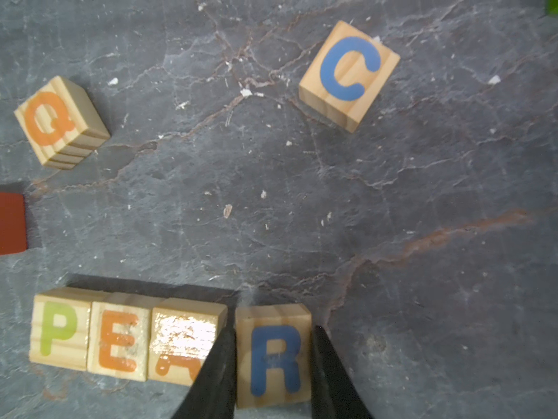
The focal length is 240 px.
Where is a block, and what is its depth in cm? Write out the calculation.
Pixel: (353, 65)
Edges: (316, 56), (376, 95)
Span in pixels = √((376 - 316)² + (95 - 56)²) = 72 px
Actual span ≈ 3.0 cm
Depth = focal length · actual span / span in pixels = 240 · 3.0 / 72 = 10.0 cm
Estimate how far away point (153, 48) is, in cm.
12.6
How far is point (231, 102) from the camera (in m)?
0.12
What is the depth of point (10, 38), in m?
0.14
